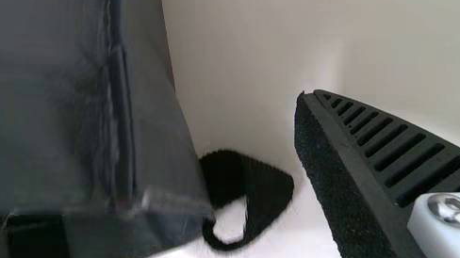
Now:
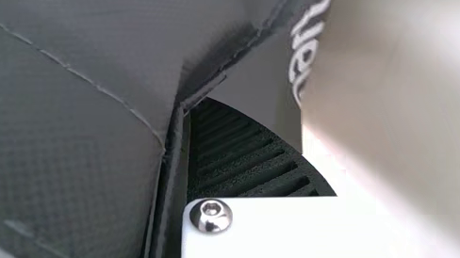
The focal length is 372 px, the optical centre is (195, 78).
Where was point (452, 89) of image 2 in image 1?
[217, 3]
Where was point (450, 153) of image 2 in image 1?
[204, 84]
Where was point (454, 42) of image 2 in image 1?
out of view
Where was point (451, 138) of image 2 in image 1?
[207, 66]
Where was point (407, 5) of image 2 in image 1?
out of view
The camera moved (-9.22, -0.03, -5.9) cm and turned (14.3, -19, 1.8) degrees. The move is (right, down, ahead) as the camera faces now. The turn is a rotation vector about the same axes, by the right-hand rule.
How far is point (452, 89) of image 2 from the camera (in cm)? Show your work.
Same point in image 1: (217, 3)
Lens distortion: small
Corrected for the turn = (217, 3) rotated by (-14.3, 19, -1.8) degrees = (346, 93)
Shift in x = 346 - 452 = -106 px
Pixels from centre = 346 - 195 = 151 px
Depth = (focal length * move right - pixels from centre * move ahead) / shift = (372 * (-9.22) - 151 * (-5.9)) / (-106) = (-3429.84 - (-890.9)) / (-106) = -2538.94 / (-106) = 24.0 cm
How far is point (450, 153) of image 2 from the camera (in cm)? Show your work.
Same point in image 1: (204, 84)
Lens distortion: small
Corrected for the turn = (204, 84) rotated by (-14.3, 19, -1.8) degrees = (339, 181)
Shift in x = 339 - 450 = -111 px
Pixels from centre = 339 - 195 = 144 px
Depth = (focal length * move right - pixels from centre * move ahead) / shift = (372 * (-9.22) - 144 * (-5.9)) / (-111) = (-3429.84 - (-849.6)) / (-111) = -2580.24 / (-111) = 23.2 cm
